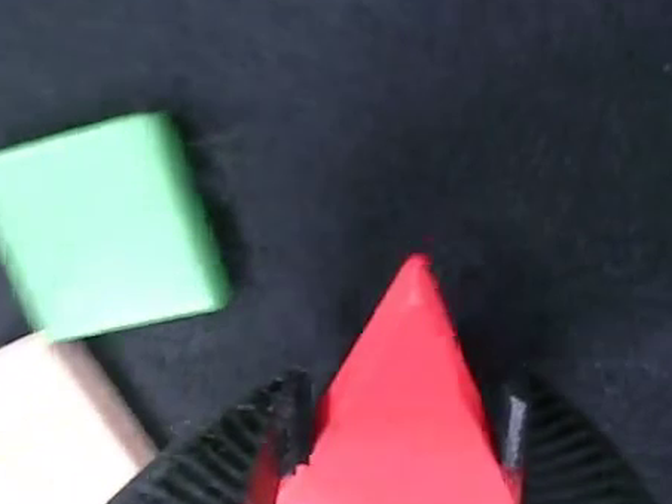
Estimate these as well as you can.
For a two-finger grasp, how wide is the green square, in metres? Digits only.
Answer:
0.038
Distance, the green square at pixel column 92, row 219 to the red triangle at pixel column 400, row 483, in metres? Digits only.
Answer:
0.074
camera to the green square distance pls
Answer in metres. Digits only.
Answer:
0.119
